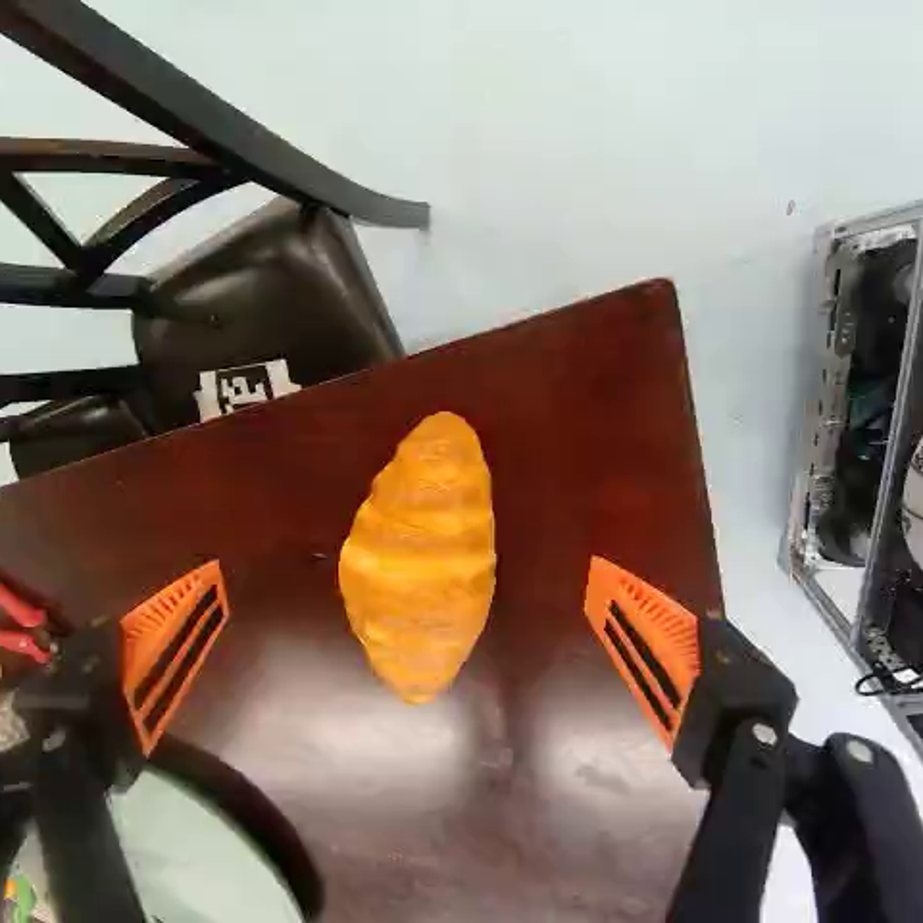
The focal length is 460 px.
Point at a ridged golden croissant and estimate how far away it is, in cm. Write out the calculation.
Pixel: (424, 510)
Endpoints: (339, 557), (495, 557)
Size in pixels = 495 - 339 = 156 px
True size: about 6.4 cm
Depth = focal length * true size / size in pixels = 460 * 6.4 / 156 = 18.9 cm
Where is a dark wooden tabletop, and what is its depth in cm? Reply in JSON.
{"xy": [600, 406], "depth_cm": 17.0}
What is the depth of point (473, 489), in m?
0.173
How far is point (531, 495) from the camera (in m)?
0.191
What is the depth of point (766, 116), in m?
0.618
